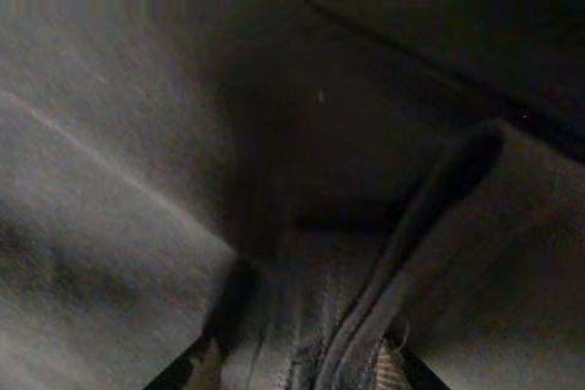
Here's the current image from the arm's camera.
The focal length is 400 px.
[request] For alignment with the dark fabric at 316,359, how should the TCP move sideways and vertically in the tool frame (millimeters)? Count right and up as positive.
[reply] [4, 2]
